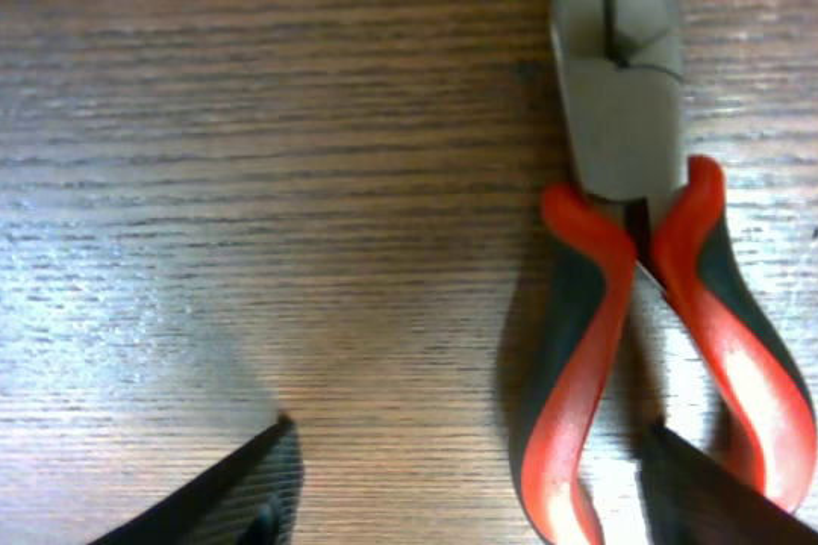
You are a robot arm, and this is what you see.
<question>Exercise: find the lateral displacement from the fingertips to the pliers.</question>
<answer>Estimate: 1.7 cm right.</answer>
